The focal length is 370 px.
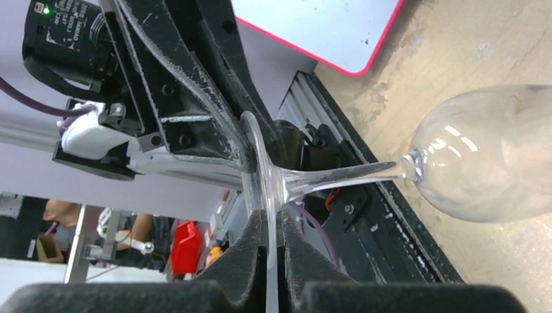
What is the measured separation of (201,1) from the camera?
0.196 m

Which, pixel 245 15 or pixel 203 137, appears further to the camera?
pixel 245 15

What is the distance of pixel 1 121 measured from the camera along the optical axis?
0.705 m

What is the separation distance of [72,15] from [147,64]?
0.103 meters

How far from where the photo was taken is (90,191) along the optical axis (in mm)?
961

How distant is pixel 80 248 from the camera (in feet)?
3.761

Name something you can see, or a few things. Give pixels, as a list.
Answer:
- bowl [519, 149]

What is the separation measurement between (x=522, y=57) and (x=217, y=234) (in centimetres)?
83.2

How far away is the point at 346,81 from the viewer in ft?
2.039

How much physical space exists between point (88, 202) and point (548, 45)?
3.464 feet

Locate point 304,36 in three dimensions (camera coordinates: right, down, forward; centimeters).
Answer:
(4.3, -17.8, 55.6)

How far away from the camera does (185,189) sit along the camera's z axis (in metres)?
1.010

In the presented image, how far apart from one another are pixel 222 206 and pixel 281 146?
0.920 metres

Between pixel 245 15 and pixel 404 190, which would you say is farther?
pixel 245 15

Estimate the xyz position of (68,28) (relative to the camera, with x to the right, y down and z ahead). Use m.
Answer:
(-0.142, -0.088, 0.254)

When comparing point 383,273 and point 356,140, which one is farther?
point 356,140

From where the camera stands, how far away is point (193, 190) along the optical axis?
39.98 inches

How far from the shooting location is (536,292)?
0.949 feet
